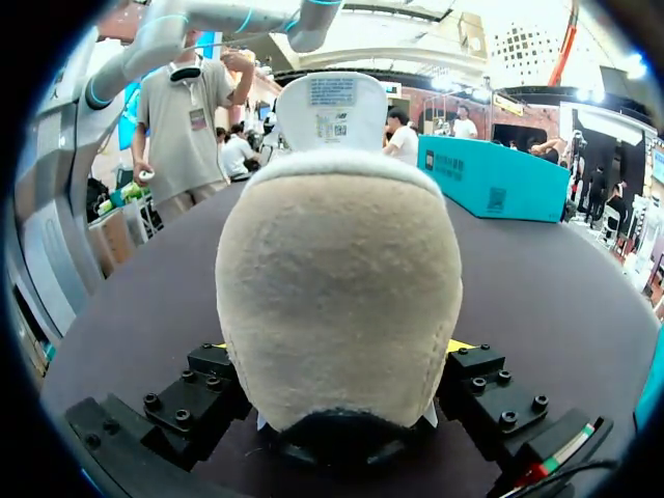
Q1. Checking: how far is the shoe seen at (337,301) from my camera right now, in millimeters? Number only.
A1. 49

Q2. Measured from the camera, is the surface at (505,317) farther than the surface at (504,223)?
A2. No

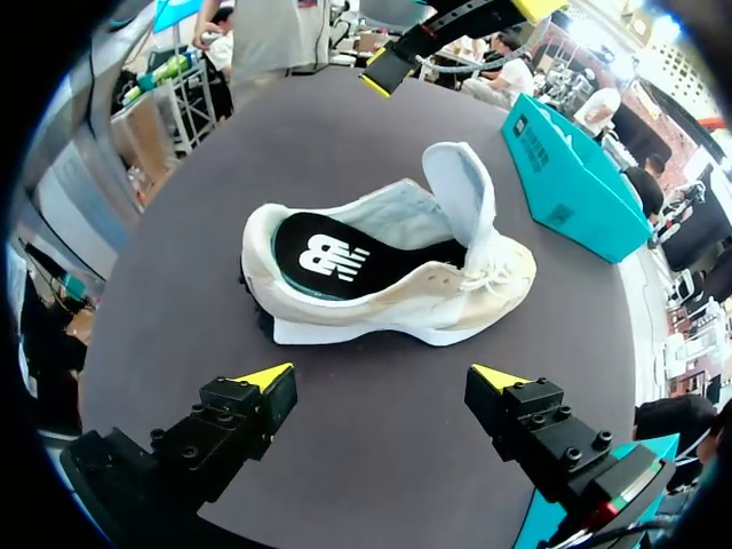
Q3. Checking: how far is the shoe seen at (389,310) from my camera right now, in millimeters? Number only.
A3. 153

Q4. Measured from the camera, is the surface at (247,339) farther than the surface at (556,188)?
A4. No

